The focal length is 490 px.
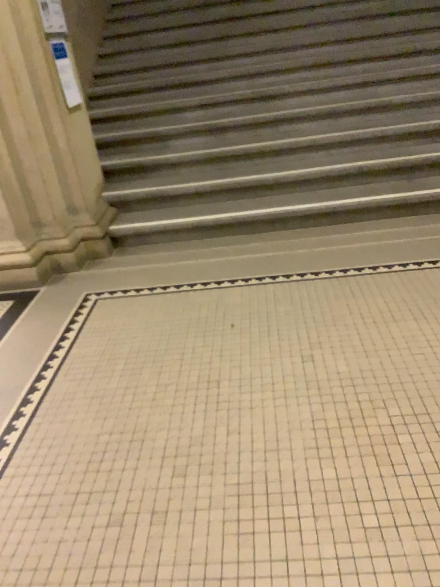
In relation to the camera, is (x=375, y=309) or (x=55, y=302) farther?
(x=55, y=302)

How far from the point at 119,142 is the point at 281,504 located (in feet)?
11.2

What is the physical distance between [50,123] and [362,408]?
2.53 meters

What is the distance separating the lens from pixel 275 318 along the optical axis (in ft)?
7.96

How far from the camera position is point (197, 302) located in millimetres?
2660

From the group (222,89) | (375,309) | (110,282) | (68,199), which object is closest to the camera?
(375,309)

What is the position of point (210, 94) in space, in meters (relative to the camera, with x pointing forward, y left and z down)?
(4.39, 0.07, -1.72)

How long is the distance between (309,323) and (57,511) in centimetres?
134

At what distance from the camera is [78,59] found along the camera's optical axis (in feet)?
11.9

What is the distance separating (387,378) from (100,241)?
2.25 meters

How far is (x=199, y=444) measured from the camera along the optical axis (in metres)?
1.74

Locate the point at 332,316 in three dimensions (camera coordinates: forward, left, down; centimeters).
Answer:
(237, -55, 14)

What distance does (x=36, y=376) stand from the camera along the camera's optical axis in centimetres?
224

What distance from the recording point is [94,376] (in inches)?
86.2

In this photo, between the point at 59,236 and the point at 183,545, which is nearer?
the point at 183,545

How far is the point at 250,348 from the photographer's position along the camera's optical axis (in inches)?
88.0

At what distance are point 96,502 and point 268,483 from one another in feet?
1.82

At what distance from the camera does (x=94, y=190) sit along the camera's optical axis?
348 cm

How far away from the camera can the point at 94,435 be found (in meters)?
1.85

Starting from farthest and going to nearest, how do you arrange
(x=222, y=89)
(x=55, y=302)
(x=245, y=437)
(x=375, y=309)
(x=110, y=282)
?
(x=222, y=89) → (x=110, y=282) → (x=55, y=302) → (x=375, y=309) → (x=245, y=437)

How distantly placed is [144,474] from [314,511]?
57cm

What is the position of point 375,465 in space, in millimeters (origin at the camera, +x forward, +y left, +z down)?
(1562, -498, 566)
